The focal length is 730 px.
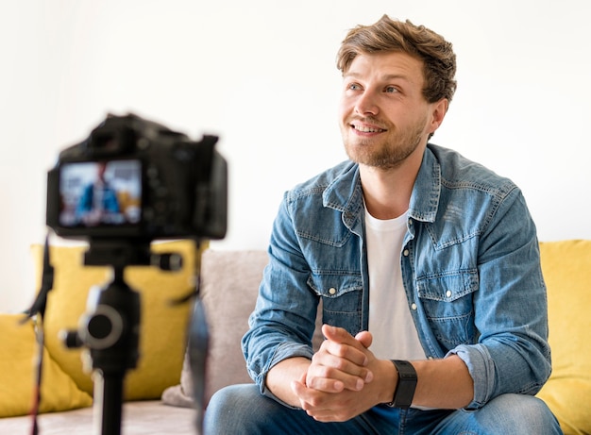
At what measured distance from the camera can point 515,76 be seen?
207 cm

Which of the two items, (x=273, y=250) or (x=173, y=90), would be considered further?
(x=173, y=90)

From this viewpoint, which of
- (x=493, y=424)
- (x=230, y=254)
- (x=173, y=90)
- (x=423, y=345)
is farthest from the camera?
(x=173, y=90)

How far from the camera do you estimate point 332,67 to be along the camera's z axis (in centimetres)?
240

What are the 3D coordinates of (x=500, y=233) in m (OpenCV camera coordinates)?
(0.41, 0.03, 1.47)

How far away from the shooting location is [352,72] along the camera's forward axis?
1686 mm

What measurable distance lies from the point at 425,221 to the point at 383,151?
18 cm

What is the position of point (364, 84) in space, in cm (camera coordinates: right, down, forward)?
(16, -30, 166)

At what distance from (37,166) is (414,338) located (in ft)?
6.28

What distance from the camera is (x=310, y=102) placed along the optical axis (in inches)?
96.3

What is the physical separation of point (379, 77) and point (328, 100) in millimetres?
774

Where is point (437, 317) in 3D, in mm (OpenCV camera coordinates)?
(295, 208, 1521)

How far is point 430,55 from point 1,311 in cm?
202

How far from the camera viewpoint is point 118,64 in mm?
2875

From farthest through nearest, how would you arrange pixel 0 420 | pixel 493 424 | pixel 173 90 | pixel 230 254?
pixel 173 90
pixel 230 254
pixel 0 420
pixel 493 424

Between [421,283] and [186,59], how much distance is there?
155 cm

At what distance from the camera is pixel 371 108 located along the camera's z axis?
1622 millimetres

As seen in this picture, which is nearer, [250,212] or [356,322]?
[356,322]

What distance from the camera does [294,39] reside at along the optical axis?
2.49 meters

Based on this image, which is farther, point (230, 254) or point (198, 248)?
point (230, 254)

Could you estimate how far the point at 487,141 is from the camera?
6.93 feet

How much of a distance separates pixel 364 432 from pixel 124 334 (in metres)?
0.84

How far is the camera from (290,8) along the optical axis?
250 centimetres
